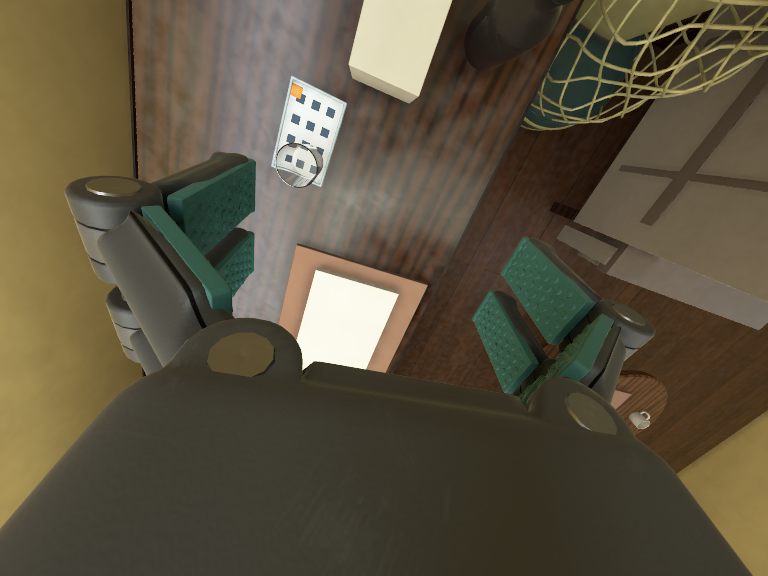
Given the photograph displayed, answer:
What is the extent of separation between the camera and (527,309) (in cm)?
11.2

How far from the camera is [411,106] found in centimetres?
56.8

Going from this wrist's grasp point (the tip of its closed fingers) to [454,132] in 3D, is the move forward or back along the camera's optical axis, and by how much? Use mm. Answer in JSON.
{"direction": "forward", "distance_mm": 466}

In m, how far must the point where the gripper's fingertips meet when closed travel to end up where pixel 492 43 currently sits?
0.496

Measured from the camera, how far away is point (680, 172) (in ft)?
3.059

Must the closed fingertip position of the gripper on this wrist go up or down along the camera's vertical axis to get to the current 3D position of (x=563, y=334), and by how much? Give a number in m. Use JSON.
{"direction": "down", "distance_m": 0.032}

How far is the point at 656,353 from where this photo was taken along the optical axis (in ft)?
7.844

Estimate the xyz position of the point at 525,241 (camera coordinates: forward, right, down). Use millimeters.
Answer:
(121, 61, -20)

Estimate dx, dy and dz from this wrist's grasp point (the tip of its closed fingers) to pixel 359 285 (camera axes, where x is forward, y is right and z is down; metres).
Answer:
(0.588, -0.062, 0.009)

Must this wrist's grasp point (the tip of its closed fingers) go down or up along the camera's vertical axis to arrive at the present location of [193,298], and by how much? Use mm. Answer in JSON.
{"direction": "down", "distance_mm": 18}

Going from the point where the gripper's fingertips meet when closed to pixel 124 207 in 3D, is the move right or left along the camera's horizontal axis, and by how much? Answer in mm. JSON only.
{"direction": "left", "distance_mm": 54}

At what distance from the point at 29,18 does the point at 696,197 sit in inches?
83.55

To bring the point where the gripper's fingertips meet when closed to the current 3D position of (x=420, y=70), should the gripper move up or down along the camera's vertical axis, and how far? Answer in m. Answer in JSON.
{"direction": "up", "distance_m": 0.327}

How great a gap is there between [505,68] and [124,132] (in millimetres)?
1661

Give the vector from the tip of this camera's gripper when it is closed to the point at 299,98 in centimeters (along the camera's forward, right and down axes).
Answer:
(41.5, -16.3, -35.0)

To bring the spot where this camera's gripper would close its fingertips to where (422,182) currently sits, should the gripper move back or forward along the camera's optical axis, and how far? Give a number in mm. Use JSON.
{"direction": "forward", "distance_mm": 511}

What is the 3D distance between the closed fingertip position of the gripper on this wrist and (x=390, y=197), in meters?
0.558

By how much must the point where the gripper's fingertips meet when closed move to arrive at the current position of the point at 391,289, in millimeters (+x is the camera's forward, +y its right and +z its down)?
(616, 20, 20)

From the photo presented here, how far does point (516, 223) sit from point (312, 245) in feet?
4.988

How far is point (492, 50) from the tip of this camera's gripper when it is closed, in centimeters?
50.7
